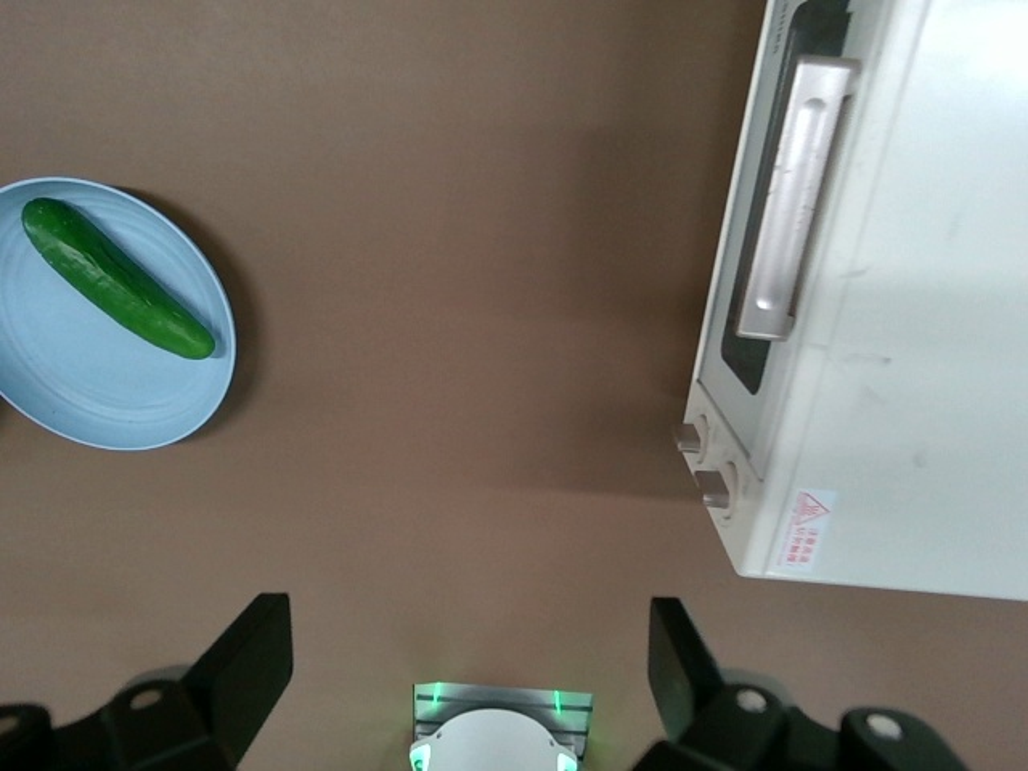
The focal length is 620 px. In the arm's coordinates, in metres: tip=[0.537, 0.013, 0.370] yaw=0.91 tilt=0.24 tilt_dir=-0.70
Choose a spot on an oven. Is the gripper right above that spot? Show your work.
Oven: pixel (916, 322)
Where the gripper would land: (513, 287)
Gap right in the picture ≈ 0.202 m
Gap up in the picture ≈ 0.022 m (measured in the arm's xy plane; from this camera angle, the point appears below the landing spot)
Picture right, in the arm's axes = (cos(yaw), sin(yaw)) = (cos(0.91), sin(0.91)) = (0.614, 0.790)
Picture up, in the arm's axes = (-sin(yaw), cos(yaw)) = (-0.790, 0.614)
Move = gap right × picture right + gap up × picture up = 0.202 × (0.614, 0.790) + 0.022 × (-0.790, 0.614) = (0.107, 0.173) m
Goal = tip + move = (0.537, 0.013) + (0.107, 0.173) = (0.644, 0.186) m
Distance to move = √(0.107² + 0.173²) = 0.203 m
Lined up (within 0.02 m)? 0.203 ≥ 0.02, so no
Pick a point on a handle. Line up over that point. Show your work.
Handle: pixel (795, 201)
Where the gripper would land: (513, 287)
Gap right in the picture ≈ 0.142 m
Gap up in the picture ≈ 0.080 m
Picture right, in the arm's axes = (cos(yaw), sin(yaw)) = (cos(0.91), sin(0.91)) = (0.614, 0.790)
Picture up, in the arm's axes = (-sin(yaw), cos(yaw)) = (-0.790, 0.614)
Move = gap right × picture right + gap up × picture up = 0.142 × (0.614, 0.790) + 0.080 × (-0.790, 0.614) = (0.024, 0.161) m
Goal = tip + move = (0.537, 0.013) + (0.024, 0.161) = (0.561, 0.174) m
Distance to move = √(0.024² + 0.161²) = 0.163 m
Lined up to begin with (within 0.02 m)? 0.163 ≥ 0.02, so no
